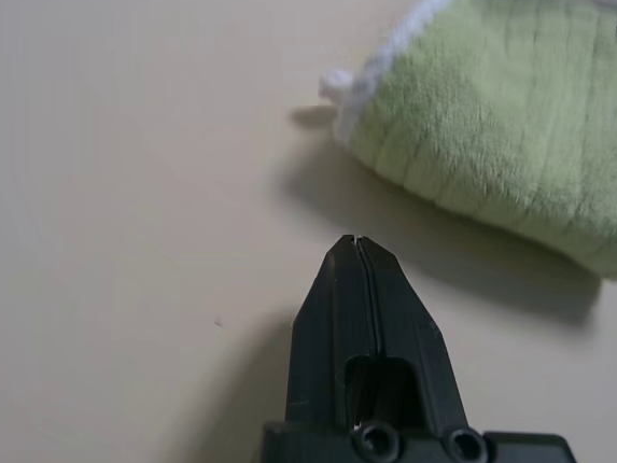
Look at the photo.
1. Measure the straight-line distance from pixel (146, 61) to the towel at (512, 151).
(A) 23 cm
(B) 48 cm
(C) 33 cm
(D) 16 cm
D
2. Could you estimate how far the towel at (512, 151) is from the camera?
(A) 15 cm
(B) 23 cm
A
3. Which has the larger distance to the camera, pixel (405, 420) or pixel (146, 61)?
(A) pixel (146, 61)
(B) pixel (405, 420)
A
